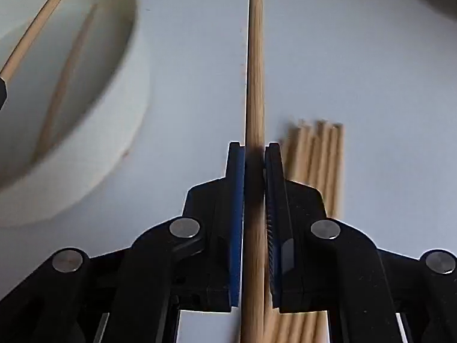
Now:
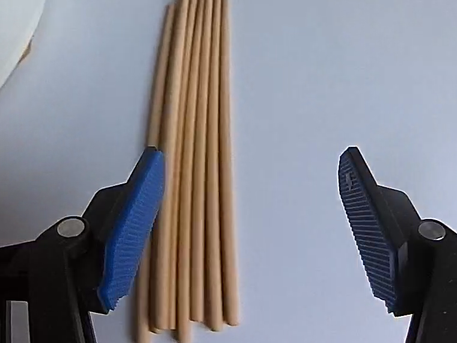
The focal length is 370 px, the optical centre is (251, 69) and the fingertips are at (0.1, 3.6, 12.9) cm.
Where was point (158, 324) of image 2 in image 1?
out of view
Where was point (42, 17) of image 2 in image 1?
[143, 120]
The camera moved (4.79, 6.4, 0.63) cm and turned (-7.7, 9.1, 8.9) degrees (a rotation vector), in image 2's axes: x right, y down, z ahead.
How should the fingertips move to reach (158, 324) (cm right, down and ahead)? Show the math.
Match in image 1: out of view, so can't triangulate
Depth ≈ 15.5 cm
Right of the camera ≈ -4.8 cm
Down from the camera ≈ 13.3 cm
Offset = (right, down, depth) − fingertips = (-4.8, 13.3, 15.5) − (0.1, 3.6, 12.9) = (-4.9, 9.7, 2.6) cm
If I closed now, would that point be between the fingertips? no
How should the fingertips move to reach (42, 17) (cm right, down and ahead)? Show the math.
Match in image 1: (143, 120)
Lens distortion: too large to triangulate
Depth ≈ 29.3 cm
Right of the camera ≈ -18.8 cm
Down from the camera ≈ -4.7 cm
Offset = (right, down, depth) − fingertips = (-18.8, -4.7, 29.3) − (0.1, 3.6, 12.9) = (-18.9, -8.3, 16.4) cm
If I closed now, would that point be between the fingertips? no
